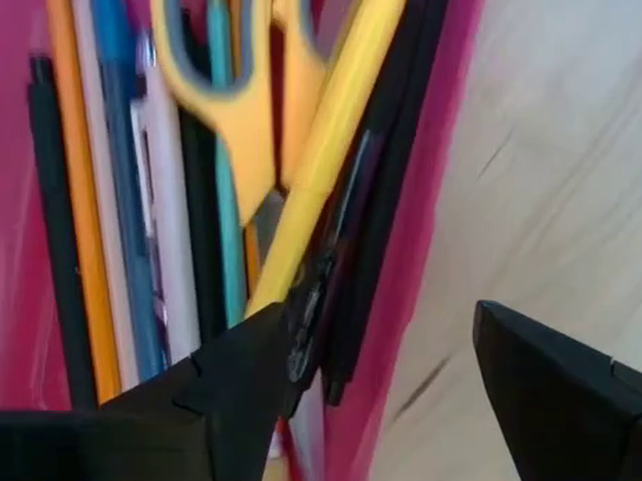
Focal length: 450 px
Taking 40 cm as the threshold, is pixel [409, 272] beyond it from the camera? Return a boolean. false
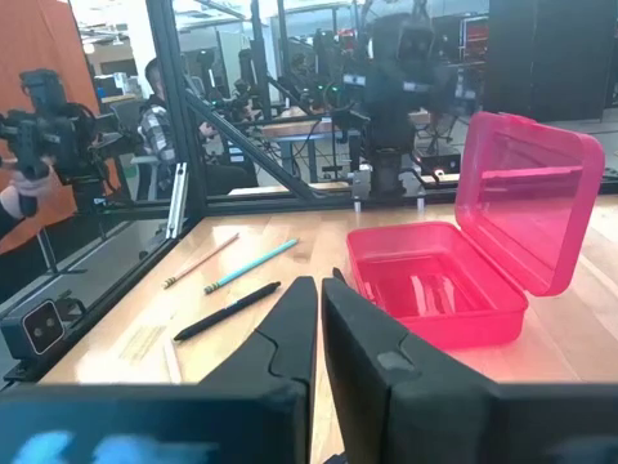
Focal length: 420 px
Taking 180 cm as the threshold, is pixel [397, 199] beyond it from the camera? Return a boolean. false
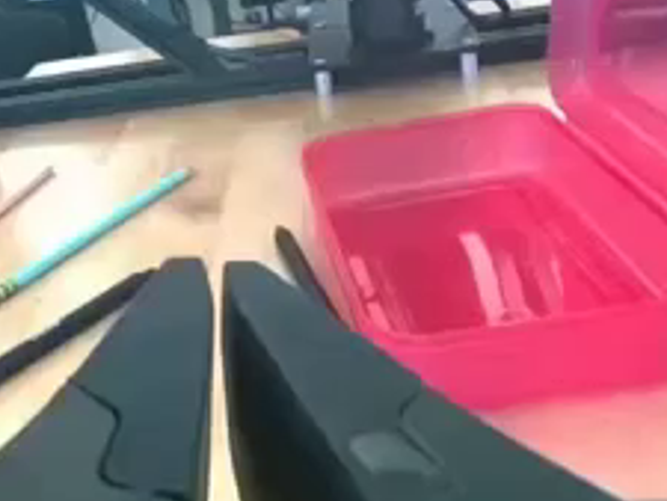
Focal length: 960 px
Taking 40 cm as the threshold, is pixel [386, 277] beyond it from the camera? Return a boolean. true
